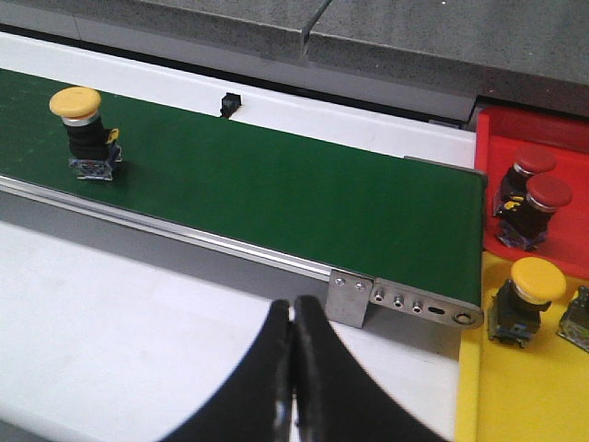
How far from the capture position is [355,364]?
3.22 inches

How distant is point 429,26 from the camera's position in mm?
589

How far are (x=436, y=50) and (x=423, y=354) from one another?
0.359m

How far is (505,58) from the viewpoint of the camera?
0.534 metres

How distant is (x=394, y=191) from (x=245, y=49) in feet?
1.096

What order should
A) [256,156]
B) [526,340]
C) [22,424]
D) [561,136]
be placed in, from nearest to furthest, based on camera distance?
[22,424]
[526,340]
[256,156]
[561,136]

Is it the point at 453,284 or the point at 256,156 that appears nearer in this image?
the point at 453,284

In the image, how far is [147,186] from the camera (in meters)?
0.401

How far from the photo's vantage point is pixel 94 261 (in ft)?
1.422

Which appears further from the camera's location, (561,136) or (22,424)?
(561,136)

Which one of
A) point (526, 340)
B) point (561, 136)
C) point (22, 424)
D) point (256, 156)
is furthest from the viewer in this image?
point (561, 136)

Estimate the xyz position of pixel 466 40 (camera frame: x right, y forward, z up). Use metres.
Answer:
(0.215, 0.565, 0.210)

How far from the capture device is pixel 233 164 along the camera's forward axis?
1.385ft

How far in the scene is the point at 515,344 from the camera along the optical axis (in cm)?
37.6

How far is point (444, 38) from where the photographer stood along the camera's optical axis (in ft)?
1.861

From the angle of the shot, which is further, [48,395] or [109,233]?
[109,233]

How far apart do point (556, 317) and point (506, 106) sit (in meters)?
0.279

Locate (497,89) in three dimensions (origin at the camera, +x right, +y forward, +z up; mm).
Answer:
(242, 537, 142)

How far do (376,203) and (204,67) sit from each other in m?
0.400

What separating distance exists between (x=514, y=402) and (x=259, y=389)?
34.0 cm

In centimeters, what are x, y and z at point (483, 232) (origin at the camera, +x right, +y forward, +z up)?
(16.1, 38.3, -1.9)

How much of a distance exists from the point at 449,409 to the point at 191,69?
1.841ft

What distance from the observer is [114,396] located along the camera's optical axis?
34.4cm
